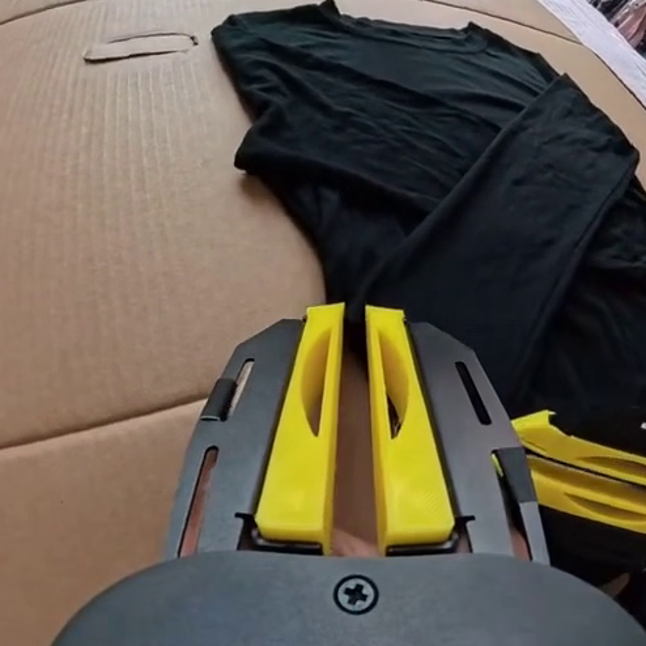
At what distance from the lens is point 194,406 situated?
0.248m

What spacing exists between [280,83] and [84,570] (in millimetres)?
493

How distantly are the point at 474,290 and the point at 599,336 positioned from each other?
187mm

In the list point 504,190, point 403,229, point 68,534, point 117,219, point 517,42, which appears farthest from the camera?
point 517,42

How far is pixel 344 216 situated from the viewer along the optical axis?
0.317 m

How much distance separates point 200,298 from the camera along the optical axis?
27.8 cm

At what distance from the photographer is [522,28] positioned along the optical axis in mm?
689

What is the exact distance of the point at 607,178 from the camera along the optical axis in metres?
0.448

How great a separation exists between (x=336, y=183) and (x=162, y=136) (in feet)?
0.615

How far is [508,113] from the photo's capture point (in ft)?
1.509

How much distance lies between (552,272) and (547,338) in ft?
0.238

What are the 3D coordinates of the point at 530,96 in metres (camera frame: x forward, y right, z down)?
(0.510, 0.363, -0.401)

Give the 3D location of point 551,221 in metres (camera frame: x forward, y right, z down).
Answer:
(0.375, 0.271, -0.120)

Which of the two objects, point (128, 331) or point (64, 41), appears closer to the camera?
point (128, 331)

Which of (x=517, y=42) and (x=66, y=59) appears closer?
(x=66, y=59)

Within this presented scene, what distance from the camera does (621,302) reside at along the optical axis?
0.374 m

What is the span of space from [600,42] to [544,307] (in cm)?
160.1

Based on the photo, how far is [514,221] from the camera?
36.2 centimetres

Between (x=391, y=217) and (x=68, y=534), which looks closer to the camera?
(x=68, y=534)

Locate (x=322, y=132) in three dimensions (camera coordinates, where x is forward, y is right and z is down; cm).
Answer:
(35.9, -0.2, -20.1)

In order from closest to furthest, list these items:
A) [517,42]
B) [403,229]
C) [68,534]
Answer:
[68,534]
[403,229]
[517,42]

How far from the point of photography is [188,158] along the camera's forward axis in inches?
12.75

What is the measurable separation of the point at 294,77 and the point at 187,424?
1.260 feet
